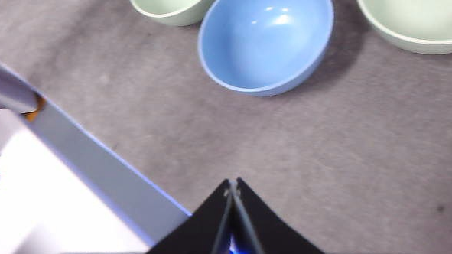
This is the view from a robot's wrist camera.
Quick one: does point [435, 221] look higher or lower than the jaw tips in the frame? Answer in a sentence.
Point [435, 221] is lower in the frame.
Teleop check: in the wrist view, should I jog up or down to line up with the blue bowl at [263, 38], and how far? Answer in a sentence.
The TCP, moving up or down in the tool frame to center on the blue bowl, needs to go 1.8cm up.
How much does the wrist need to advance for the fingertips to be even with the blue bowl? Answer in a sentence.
For the fingertips to be even with the blue bowl, the arm must advance 28.7cm.
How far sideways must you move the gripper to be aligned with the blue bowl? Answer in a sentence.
In the left-right direction, the blue bowl is displaced from the claw by 3.5cm to the right.
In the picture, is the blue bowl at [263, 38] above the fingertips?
Yes.
